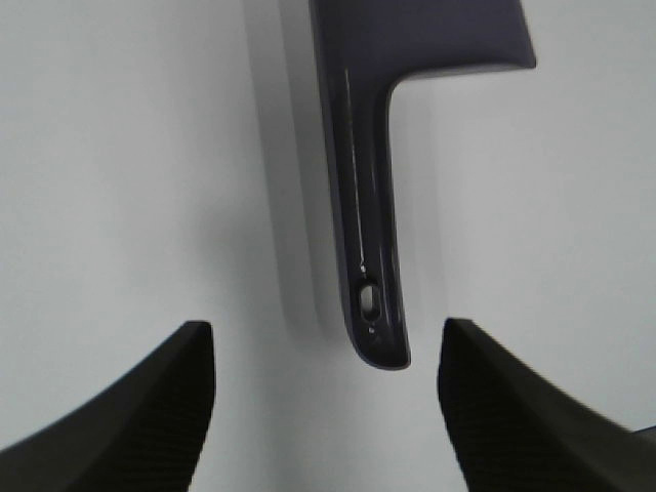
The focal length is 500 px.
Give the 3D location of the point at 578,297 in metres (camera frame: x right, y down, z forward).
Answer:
(0.141, 0.042, 0.286)

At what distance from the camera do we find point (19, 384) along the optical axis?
0.243 m

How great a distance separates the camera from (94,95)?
0.233 m

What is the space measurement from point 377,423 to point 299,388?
0.048 meters

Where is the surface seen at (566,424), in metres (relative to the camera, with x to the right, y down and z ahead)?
(0.036, 0.030, 0.076)

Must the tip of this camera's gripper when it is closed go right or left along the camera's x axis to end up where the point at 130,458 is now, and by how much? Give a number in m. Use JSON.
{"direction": "left", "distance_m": 0.027}

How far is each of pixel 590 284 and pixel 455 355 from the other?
0.214 metres

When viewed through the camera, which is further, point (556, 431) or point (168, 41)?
point (168, 41)

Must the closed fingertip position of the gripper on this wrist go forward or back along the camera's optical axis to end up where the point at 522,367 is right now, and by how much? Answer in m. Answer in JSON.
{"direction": "back", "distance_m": 0.025}

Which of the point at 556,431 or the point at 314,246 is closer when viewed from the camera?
the point at 556,431

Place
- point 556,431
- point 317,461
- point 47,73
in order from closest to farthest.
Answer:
point 556,431 → point 47,73 → point 317,461

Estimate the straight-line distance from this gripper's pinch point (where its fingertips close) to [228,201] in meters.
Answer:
0.142

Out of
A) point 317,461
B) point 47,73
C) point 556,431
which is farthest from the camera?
point 317,461

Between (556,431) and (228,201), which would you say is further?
(228,201)

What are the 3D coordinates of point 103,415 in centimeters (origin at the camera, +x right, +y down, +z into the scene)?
(-3.4, 2.9, 7.8)

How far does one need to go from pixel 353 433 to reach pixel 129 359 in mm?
122

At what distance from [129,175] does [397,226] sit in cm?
13.4

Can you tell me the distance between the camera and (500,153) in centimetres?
26.8

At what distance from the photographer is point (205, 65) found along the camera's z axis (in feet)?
0.784

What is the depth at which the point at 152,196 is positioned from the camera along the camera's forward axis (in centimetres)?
24.2

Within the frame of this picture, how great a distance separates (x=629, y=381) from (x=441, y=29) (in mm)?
229

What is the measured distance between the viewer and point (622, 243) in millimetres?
286

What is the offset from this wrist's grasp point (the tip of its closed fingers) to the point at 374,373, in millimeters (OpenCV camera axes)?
(26, 49, 151)

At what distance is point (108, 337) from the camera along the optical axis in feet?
0.809

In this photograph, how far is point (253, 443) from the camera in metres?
0.265

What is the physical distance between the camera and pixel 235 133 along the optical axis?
245 millimetres

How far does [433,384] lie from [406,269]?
6.7cm
